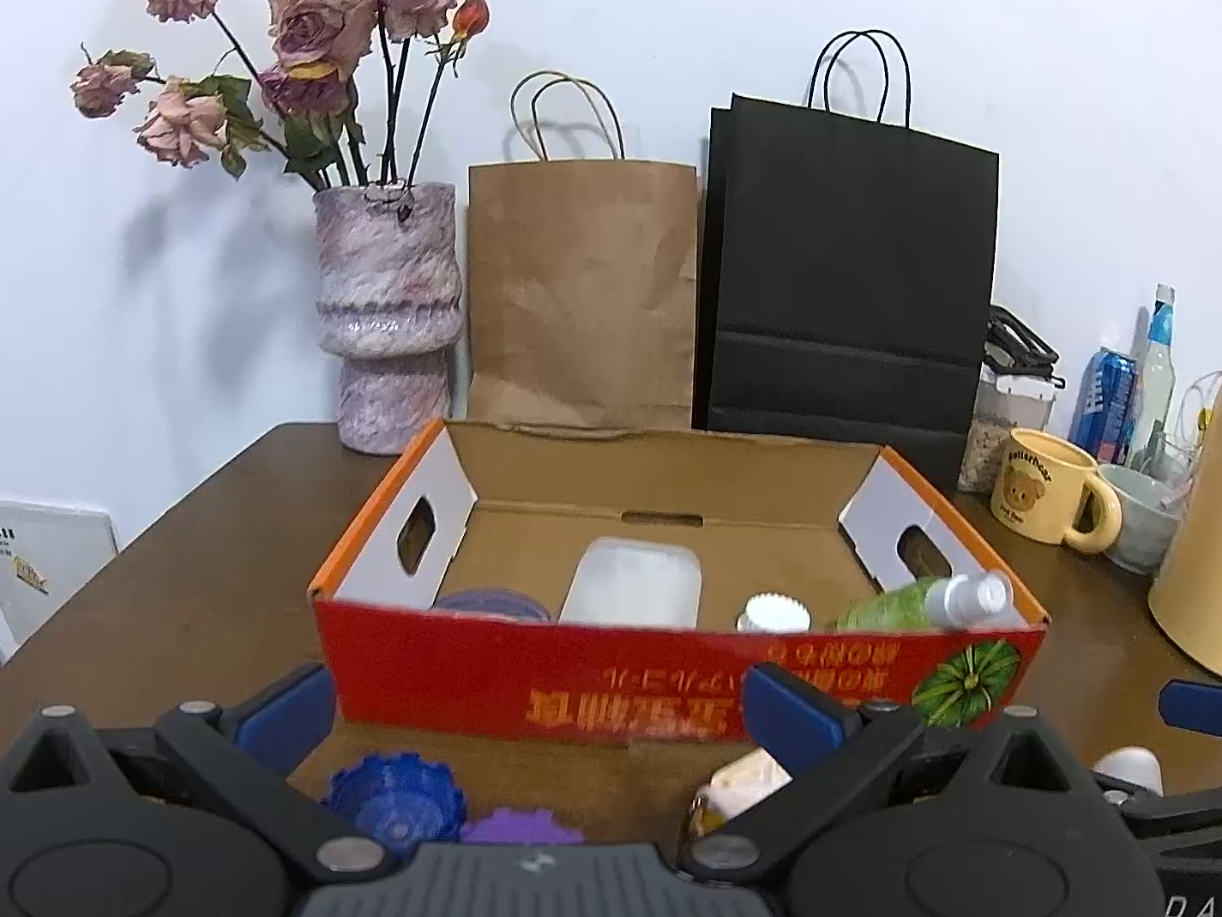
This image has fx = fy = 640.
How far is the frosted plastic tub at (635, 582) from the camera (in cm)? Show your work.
Physical size ≈ 6.6 cm
Edges: (573, 579), (701, 590)
Apparent size = √((701 - 573)² + (590 - 579)²) = 128 px
Distance from the camera = focal length · physical size / apparent size = 640 · 6.6 / 128 = 33.0 cm
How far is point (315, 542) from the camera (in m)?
0.430
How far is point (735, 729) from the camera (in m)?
0.257
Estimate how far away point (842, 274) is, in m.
0.460
